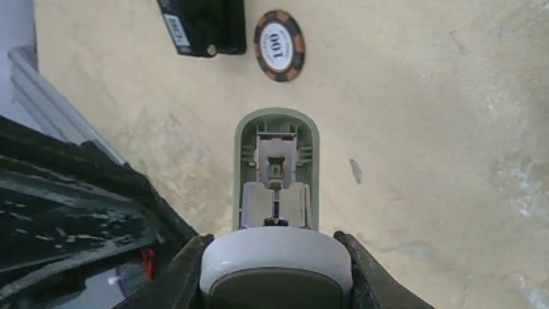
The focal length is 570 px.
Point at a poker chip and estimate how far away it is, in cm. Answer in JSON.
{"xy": [280, 41], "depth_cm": 31.7}
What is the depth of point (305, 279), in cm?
10.2
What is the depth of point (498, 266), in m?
0.255
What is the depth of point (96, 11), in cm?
48.1
